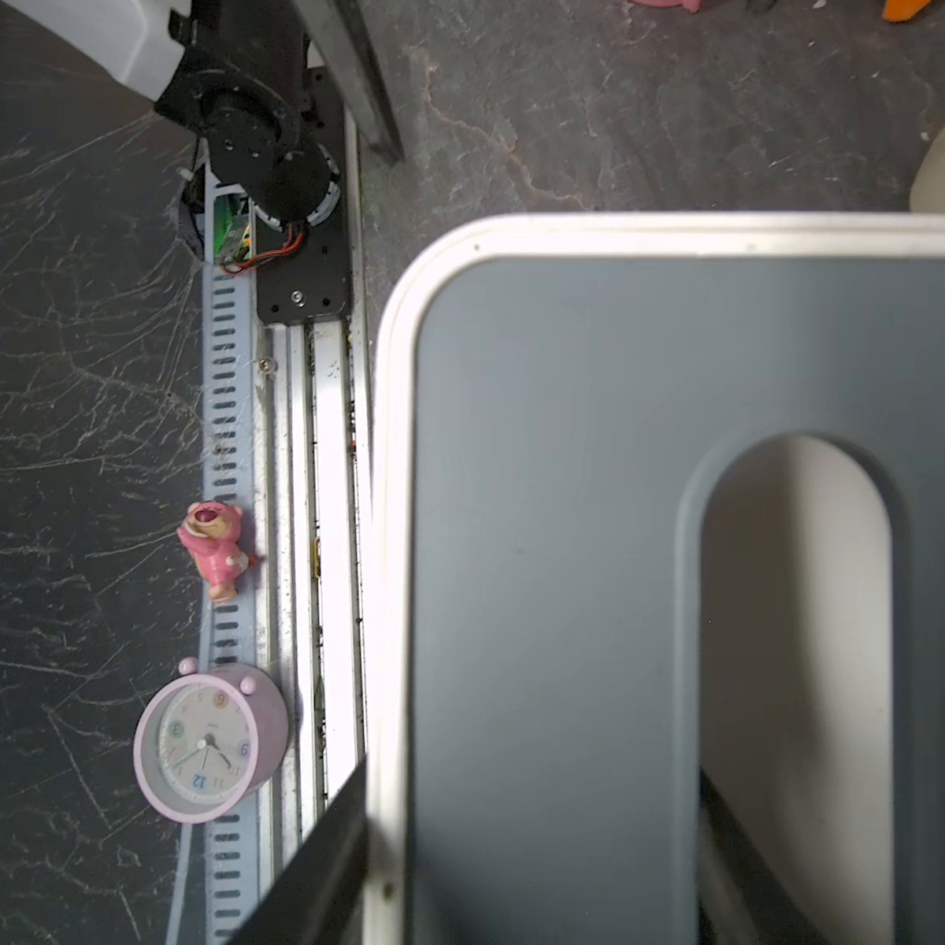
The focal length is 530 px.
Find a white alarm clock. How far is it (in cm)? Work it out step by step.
Pixel: (212, 730)
Edge pixels: (154, 697), (261, 782)
Apparent span = sqrt((261 - 154)**2 + (782 - 697)**2) = 137 px
Actual span ~ 8.7 cm
Depth = focal length * actual span / apparent span = 530 * 8.7 / 137 = 33.7 cm
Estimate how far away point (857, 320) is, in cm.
7.8
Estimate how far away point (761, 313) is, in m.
0.078
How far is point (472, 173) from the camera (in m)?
0.415
